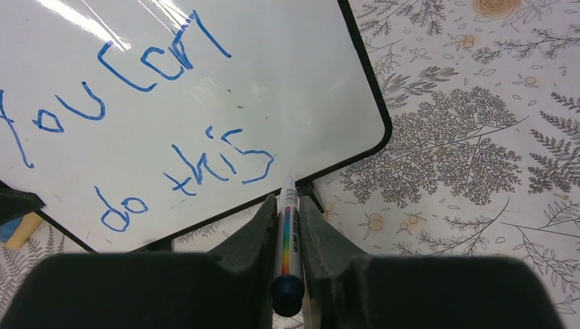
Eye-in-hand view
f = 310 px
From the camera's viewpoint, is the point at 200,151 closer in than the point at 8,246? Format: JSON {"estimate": true}
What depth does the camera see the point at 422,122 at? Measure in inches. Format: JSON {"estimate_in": 11}
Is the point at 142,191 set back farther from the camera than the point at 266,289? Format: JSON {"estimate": true}
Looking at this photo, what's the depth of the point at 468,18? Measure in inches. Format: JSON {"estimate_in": 12}
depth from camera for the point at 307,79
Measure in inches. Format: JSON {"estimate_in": 8}
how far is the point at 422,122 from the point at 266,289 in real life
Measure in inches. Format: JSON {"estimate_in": 10}
